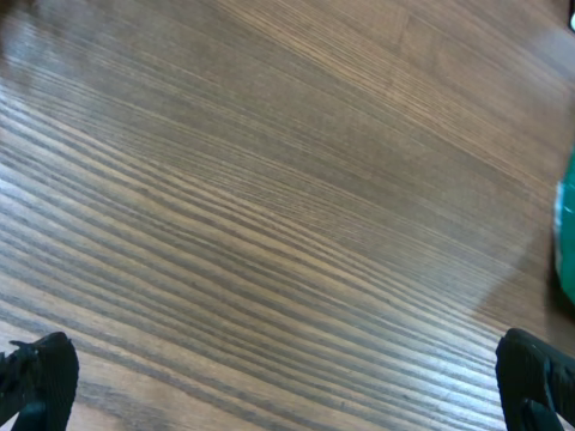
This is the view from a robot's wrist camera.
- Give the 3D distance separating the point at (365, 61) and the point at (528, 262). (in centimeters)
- 21.1 cm
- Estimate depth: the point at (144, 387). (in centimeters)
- 19.6 cm
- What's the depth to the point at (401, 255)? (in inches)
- 10.7 in
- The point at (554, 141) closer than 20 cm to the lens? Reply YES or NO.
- NO
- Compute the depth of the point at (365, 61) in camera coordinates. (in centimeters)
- 30.2 cm
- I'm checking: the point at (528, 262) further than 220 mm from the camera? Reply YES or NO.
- YES
